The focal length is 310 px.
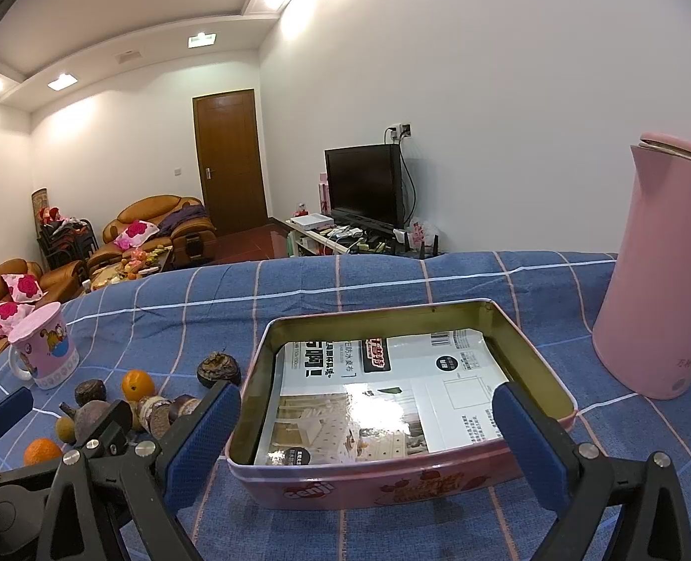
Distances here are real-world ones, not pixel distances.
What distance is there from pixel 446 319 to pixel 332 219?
1.958 meters

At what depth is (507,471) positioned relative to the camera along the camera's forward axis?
13.2cm

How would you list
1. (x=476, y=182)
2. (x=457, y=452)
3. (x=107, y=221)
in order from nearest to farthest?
(x=457, y=452) → (x=476, y=182) → (x=107, y=221)

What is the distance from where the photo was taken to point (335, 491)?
5.19 inches

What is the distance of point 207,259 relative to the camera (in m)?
3.129

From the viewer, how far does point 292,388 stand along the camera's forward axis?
0.243 m

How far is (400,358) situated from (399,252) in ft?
3.957

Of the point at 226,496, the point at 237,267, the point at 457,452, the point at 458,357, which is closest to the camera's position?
the point at 457,452

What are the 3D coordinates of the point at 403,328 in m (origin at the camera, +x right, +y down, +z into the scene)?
(0.053, 0.044, 0.276)

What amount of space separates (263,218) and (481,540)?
4.637 m

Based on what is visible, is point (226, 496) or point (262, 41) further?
point (262, 41)

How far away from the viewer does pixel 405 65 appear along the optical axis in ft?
4.450

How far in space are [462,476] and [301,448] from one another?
0.356 feet

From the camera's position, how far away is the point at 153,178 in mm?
3407

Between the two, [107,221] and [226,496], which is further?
[107,221]

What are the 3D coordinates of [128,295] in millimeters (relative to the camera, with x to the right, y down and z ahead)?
(-300, 17, 344)

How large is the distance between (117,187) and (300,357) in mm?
4428

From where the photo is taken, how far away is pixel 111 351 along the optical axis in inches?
11.92

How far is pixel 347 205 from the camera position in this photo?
1985 mm

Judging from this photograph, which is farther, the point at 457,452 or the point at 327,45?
the point at 327,45

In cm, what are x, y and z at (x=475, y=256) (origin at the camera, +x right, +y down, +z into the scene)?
(14.5, -2.9, 32.2)

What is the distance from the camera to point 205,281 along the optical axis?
1.112 feet

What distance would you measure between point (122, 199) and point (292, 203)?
2434mm
